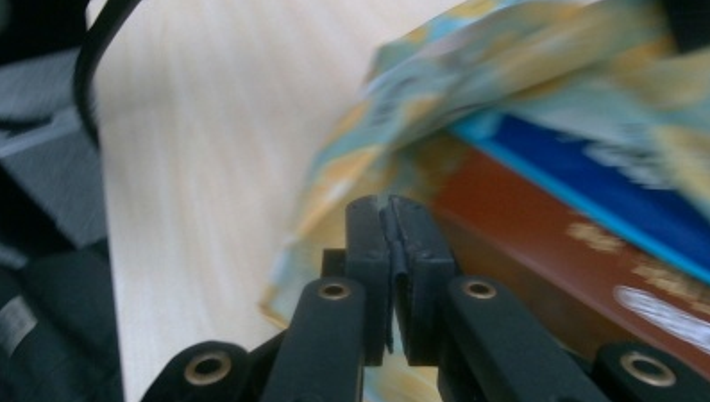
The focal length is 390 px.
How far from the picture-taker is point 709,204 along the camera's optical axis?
0.536ft

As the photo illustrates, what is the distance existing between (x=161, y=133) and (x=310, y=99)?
11.4 cm

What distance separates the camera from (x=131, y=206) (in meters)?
0.256

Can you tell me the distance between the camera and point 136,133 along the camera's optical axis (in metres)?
0.289

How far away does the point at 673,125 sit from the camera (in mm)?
177

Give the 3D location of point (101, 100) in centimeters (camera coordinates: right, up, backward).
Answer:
(-20.6, 8.2, -30.9)

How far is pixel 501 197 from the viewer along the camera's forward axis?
18.1cm

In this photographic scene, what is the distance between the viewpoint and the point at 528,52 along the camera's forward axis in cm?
17.6

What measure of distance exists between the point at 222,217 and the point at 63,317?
0.182 metres

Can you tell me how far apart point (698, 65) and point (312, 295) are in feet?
0.704

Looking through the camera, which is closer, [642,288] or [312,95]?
[642,288]

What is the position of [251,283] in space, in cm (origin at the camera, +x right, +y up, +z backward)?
(-6.0, -4.7, -22.3)

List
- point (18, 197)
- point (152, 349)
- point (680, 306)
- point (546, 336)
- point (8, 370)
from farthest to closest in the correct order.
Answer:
point (18, 197)
point (8, 370)
point (152, 349)
point (680, 306)
point (546, 336)

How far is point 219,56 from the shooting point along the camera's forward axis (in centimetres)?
32.6

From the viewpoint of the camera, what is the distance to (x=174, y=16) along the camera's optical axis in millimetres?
360

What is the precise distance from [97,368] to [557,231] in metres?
0.324

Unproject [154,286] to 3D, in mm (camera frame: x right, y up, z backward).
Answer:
(-118, -51, -226)

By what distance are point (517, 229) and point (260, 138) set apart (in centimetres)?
18.4

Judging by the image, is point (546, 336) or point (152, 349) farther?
point (152, 349)

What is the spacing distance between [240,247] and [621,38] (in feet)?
0.728

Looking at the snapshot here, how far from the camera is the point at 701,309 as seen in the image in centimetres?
15.0

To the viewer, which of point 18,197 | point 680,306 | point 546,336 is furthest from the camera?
point 18,197
